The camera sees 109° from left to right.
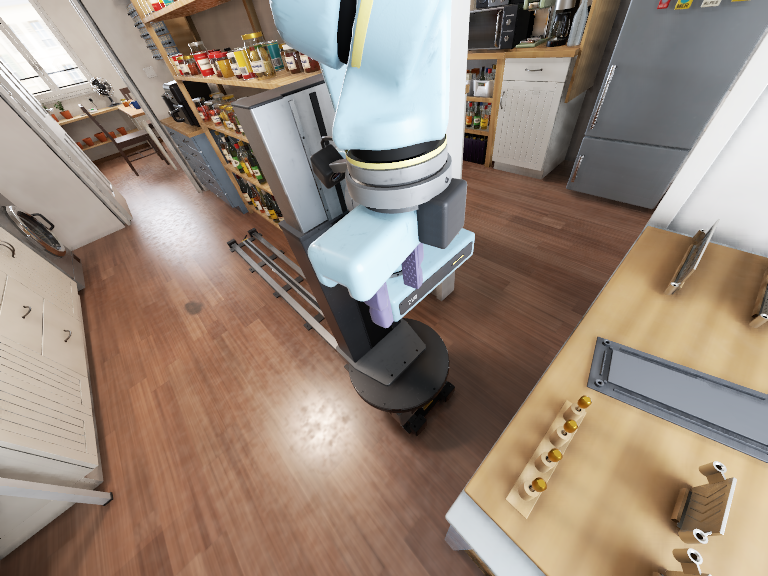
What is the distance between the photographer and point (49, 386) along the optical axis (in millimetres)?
1281

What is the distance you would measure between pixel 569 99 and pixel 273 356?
270.7cm

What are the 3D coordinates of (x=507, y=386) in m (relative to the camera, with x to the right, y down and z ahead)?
(0.577, 0.460, 1.295)

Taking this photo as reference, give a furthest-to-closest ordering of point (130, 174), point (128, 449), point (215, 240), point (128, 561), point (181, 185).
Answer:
1. point (130, 174)
2. point (181, 185)
3. point (215, 240)
4. point (128, 449)
5. point (128, 561)

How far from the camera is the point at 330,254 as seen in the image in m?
0.16

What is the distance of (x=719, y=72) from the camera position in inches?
55.89

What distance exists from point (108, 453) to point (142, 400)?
10.09 inches

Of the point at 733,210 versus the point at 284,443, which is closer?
the point at 733,210

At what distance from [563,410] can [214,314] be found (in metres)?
2.06

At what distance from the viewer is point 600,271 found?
1.68 m

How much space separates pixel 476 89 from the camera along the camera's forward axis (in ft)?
8.09

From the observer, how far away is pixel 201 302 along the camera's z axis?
2.01 metres

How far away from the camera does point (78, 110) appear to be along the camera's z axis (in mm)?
4576

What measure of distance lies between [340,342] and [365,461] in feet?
1.69

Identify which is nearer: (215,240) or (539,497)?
(539,497)

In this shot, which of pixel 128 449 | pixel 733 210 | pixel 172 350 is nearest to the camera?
pixel 733 210

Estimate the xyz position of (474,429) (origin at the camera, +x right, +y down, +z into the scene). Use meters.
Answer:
(0.389, 0.608, 1.191)

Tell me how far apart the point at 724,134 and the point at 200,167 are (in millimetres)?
3334

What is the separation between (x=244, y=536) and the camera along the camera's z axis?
3.459 ft

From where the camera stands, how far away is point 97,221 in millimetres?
2880

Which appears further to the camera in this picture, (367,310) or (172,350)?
(172,350)

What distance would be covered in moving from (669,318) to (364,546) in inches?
45.38

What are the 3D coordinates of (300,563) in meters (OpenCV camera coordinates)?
(-0.295, 0.974, 0.980)
